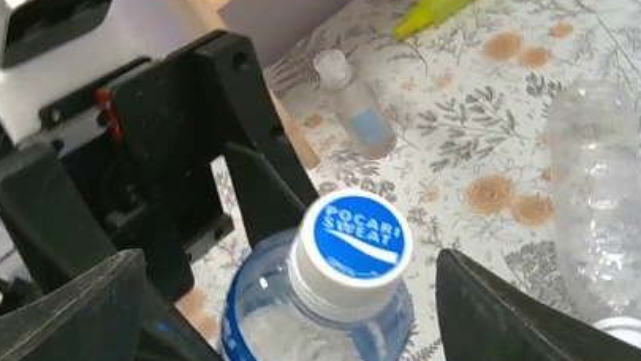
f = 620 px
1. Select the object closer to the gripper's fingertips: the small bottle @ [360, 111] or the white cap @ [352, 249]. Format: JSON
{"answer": "white cap"}
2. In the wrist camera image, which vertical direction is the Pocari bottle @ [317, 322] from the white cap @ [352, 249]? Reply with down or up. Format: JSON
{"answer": "down"}
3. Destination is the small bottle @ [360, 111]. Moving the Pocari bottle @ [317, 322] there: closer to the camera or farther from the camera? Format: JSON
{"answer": "farther"}
